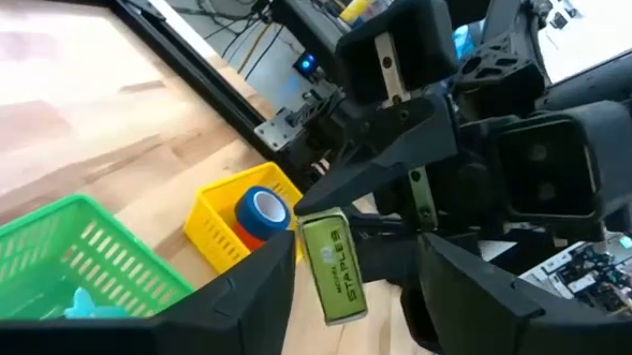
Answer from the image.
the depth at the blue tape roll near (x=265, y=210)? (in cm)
40.0
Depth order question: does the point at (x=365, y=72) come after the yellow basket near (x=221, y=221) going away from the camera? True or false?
false
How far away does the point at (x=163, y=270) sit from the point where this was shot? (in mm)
259
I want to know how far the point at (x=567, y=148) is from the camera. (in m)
0.151
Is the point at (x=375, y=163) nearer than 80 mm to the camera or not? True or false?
false
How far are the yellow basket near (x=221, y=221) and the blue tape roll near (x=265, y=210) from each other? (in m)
0.061
